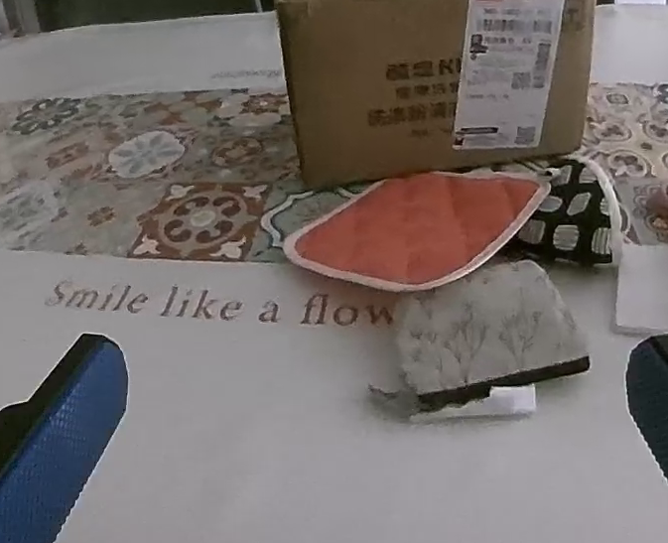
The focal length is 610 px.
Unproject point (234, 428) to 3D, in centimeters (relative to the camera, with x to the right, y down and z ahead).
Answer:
(-5.3, 8.4, 31.5)

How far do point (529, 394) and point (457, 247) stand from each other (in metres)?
0.100

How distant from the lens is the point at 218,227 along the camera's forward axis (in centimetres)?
45.5

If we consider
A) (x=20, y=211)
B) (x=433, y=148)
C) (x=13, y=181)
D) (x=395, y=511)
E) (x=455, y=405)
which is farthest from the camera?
(x=13, y=181)

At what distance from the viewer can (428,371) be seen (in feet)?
1.024

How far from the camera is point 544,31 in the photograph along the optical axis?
1.320 ft

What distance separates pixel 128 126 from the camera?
1.989 feet

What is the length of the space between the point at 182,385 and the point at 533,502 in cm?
19.8

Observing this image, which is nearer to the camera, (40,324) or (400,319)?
(400,319)

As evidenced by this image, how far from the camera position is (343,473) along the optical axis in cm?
28.9

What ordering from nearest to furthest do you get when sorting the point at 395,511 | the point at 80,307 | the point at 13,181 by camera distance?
1. the point at 395,511
2. the point at 80,307
3. the point at 13,181

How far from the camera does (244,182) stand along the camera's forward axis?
0.501 m

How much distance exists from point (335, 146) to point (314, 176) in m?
0.031

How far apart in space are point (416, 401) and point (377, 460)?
0.119ft

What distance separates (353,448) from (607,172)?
1.029 feet

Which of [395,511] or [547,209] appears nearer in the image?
[395,511]

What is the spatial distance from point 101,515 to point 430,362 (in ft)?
0.616

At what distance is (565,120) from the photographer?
0.454 meters

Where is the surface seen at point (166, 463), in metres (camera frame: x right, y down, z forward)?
(-0.087, 0.102, 0.301)

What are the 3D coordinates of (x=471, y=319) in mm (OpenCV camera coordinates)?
(74, 27, 327)

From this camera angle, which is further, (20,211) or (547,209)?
(20,211)

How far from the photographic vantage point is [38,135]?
616 mm

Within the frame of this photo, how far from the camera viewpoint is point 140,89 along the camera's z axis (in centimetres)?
68.2
